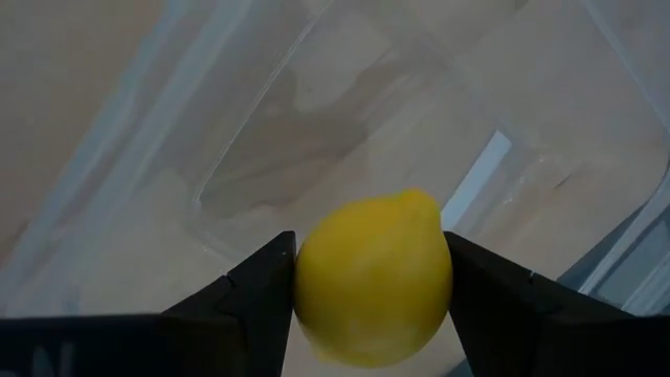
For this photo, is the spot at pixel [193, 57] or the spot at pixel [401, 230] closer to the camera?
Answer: spot at pixel [401, 230]
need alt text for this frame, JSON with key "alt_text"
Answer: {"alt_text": "Wrist camera view of a black gripper holding a yellow lemon over a clear plastic container"}
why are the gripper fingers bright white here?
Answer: They aren't white, the gripper fingers are black.
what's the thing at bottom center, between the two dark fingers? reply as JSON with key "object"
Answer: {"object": "lemon"}
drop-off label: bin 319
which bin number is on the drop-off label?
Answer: The drop-off label says bin 319.
